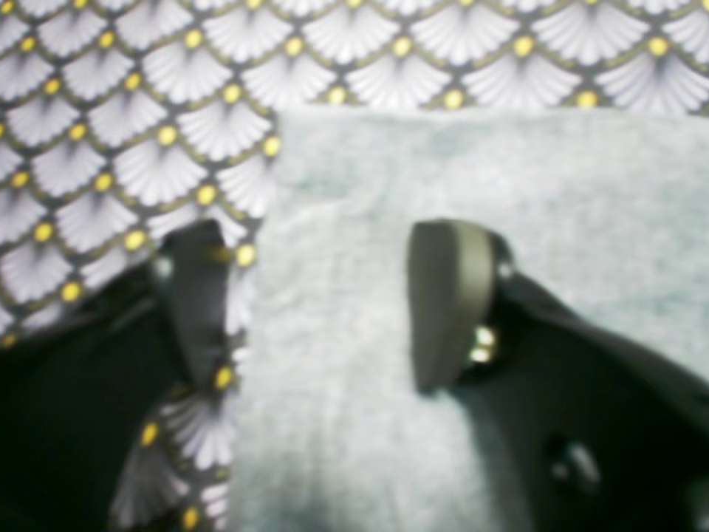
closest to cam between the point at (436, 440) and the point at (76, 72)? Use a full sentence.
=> From the camera's viewpoint, the closer of the point at (436, 440) and the point at (76, 72) is the point at (436, 440).
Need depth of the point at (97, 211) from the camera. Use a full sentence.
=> The estimated depth of the point at (97, 211) from the camera is 13.5 cm.
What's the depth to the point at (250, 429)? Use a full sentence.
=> In this image, the depth of the point at (250, 429) is roughly 11.3 cm.
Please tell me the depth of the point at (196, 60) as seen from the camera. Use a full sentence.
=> The depth of the point at (196, 60) is 14.6 cm.
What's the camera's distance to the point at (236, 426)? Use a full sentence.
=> The point at (236, 426) lies at roughly 11.6 cm from the camera.
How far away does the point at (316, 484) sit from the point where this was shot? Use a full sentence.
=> From where the picture was taken, the point at (316, 484) is about 10.7 cm away.
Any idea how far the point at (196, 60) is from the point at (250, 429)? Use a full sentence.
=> The point at (196, 60) and the point at (250, 429) sit about 13.2 cm from each other.
